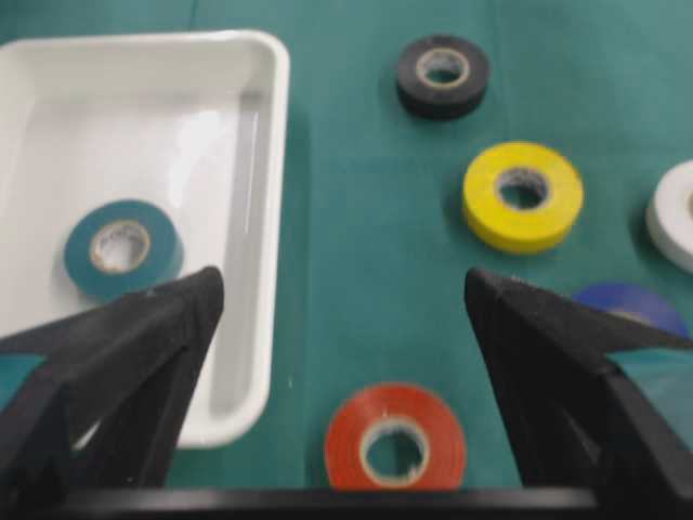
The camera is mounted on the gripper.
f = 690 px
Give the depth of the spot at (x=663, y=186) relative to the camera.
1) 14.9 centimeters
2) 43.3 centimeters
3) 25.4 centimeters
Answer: 2) 43.3 centimeters
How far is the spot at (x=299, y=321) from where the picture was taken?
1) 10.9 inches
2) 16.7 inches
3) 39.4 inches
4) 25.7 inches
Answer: 2) 16.7 inches
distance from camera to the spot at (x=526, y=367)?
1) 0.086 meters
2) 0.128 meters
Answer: 2) 0.128 meters
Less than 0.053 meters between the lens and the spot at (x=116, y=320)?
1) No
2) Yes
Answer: 1) No
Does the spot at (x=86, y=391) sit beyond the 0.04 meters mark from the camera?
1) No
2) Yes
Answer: 2) Yes
